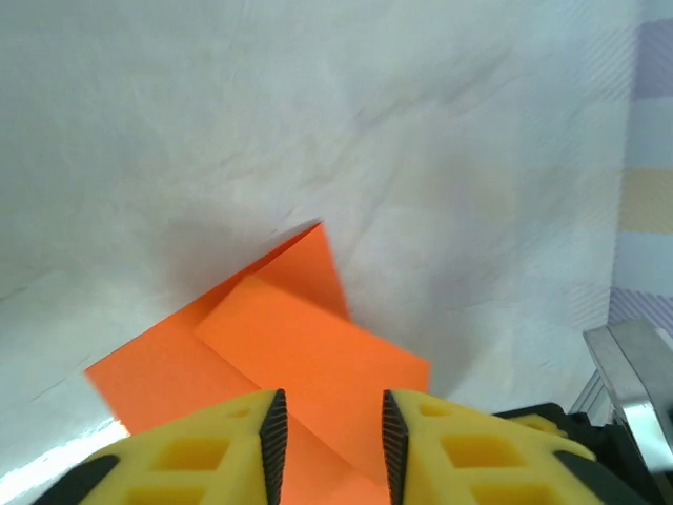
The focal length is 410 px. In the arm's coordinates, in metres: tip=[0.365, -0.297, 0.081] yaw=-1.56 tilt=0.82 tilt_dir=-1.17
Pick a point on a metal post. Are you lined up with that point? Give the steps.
Metal post: pixel (631, 368)
Spot straight below the gripper: (203, 340)
Offset right in the picture ~ 0.113 m
Offset up in the picture ~ -0.016 m
Picture right, in the arm's axes = (cos(yaw), sin(yaw)) = (cos(-1.56), sin(-1.56)) = (0.011, -1.000)
Picture up, in the arm's axes = (-sin(yaw), cos(yaw)) = (1.000, 0.011)
Move = offset right * picture right + offset up * picture up = 0.113 * (0.011, -1.000) + (-0.016) * (1.000, 0.011) = (-0.015, -0.113) m
Goal = tip + move = (0.365, -0.297) + (-0.015, -0.113) = (0.350, -0.410) m
Length of the move = sqrt((-0.015)**2 + (-0.113)**2) = 0.114 m
Lined up (within 0.02 m)? 0.114 >= 0.02, so no
